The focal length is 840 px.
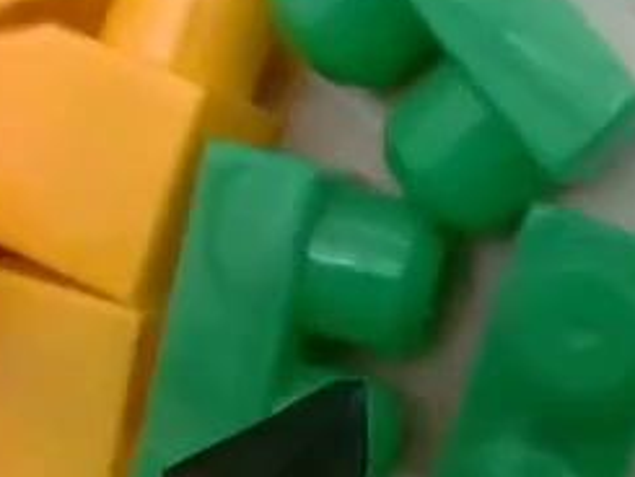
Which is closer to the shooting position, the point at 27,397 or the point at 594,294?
the point at 594,294

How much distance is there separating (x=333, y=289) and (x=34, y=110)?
6.0 cm

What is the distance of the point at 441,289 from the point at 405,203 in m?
0.02

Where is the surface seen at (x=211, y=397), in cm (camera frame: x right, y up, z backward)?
(-1.7, -2.7, -14.9)

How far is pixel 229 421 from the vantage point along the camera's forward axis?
0.15m

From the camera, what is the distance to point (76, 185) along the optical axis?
0.15 metres

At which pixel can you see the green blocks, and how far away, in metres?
[540,405], 0.129 metres

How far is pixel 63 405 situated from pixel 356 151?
0.07m

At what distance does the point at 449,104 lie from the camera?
13.4 cm

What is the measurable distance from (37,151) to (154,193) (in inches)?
0.85

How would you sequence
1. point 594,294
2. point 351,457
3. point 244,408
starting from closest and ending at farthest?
point 351,457
point 594,294
point 244,408

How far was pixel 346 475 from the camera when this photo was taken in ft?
0.31

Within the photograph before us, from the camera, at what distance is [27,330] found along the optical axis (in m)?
0.16

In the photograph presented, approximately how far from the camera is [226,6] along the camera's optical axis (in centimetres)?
15.0

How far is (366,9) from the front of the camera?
14.0 centimetres

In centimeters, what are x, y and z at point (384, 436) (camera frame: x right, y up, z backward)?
(1.3, -3.6, -15.3)

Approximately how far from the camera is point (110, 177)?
6.03 inches

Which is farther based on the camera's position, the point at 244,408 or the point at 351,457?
the point at 244,408
